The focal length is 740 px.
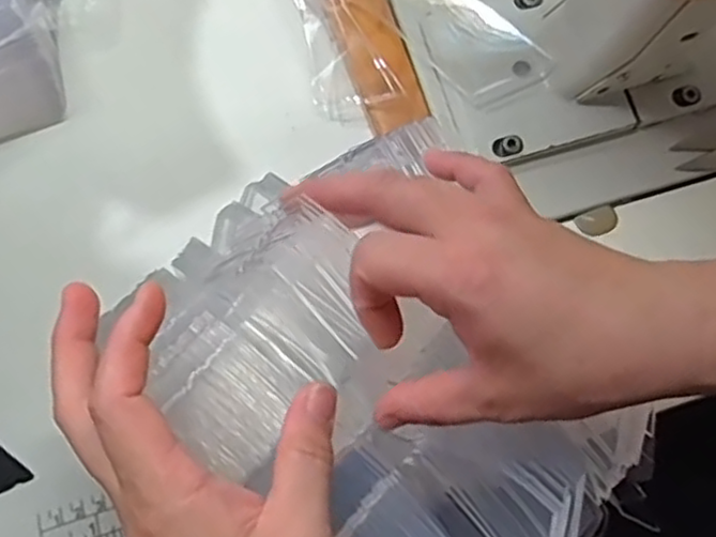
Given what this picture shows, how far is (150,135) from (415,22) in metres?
0.168

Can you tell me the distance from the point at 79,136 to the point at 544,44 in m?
0.275

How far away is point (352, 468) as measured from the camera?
11.22 inches

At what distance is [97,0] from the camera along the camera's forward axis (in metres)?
0.460

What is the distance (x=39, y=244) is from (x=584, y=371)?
30.3cm

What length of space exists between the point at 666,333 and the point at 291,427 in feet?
0.437

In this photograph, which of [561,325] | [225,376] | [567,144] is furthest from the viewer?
[567,144]

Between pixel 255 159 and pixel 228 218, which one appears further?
pixel 255 159

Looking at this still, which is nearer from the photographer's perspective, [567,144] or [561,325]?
[561,325]

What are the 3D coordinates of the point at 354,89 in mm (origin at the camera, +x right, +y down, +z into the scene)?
(-2, -107, 435)

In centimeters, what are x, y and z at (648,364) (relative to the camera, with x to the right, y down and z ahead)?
(9.5, 3.1, 23.9)

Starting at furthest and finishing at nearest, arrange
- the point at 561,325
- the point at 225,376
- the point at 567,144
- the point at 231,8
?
1. the point at 231,8
2. the point at 567,144
3. the point at 225,376
4. the point at 561,325

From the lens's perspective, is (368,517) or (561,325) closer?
(561,325)

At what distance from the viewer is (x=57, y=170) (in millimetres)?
424

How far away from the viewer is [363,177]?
273 mm

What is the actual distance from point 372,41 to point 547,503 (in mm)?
273

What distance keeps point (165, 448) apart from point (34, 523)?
15.1 cm

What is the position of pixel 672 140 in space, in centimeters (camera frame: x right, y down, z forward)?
(18.4, -7.5, 42.2)

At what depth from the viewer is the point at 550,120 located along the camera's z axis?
41.4cm

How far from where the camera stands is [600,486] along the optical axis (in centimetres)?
29.3

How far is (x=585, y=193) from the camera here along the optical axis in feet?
1.360

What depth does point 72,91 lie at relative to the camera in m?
0.441

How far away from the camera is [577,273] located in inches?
9.55
